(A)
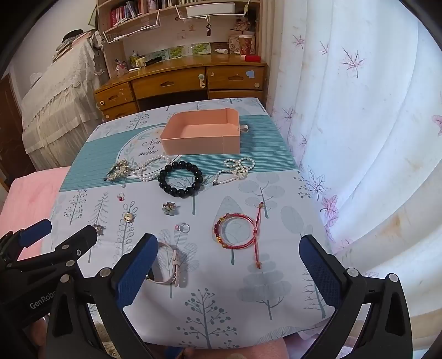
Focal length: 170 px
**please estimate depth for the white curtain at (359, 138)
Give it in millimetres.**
around 267 millimetres

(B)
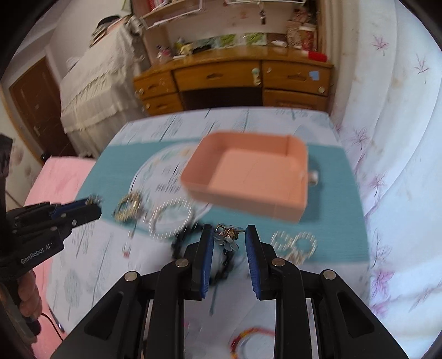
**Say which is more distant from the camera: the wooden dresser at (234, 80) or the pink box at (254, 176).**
the wooden dresser

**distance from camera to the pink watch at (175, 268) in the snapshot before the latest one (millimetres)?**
around 219 millimetres

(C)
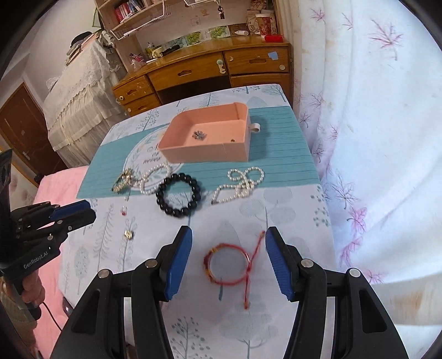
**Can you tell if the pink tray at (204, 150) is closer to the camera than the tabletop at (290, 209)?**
nope

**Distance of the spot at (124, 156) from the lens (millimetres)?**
around 412 millimetres

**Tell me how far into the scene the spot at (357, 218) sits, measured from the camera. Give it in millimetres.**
around 338 millimetres

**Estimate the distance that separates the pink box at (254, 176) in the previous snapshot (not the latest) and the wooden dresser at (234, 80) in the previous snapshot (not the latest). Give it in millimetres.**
around 715 millimetres

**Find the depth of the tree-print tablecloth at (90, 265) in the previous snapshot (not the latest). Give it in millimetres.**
around 221 millimetres

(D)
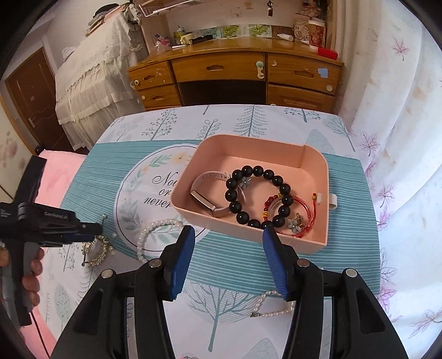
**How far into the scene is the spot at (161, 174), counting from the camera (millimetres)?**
around 276 millimetres

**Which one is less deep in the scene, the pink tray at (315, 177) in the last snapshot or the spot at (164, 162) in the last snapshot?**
the pink tray at (315, 177) in the last snapshot

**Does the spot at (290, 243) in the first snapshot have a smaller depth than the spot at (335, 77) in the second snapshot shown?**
yep

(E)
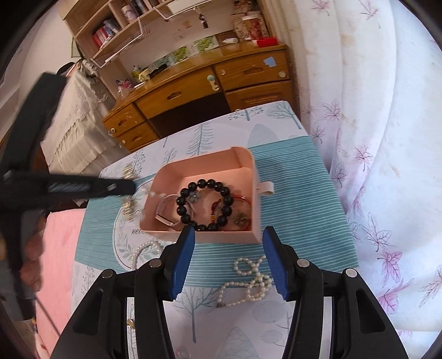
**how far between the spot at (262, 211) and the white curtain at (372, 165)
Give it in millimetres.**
around 222 millimetres

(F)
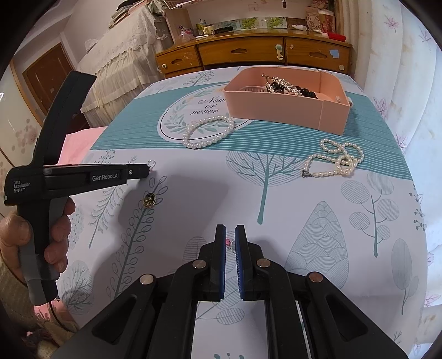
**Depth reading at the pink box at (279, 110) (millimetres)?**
around 204 millimetres

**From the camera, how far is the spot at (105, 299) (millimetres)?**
around 127 millimetres

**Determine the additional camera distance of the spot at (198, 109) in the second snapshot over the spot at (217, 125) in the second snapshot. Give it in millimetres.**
around 617 millimetres

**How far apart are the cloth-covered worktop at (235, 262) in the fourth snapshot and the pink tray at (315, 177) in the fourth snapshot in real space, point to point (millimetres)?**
around 160 millimetres

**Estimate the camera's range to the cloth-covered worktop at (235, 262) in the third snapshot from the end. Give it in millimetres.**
around 188 millimetres

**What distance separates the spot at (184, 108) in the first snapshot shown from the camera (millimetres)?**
around 520 millimetres

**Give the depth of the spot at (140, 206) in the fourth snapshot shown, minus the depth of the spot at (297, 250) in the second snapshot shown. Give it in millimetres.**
50 millimetres

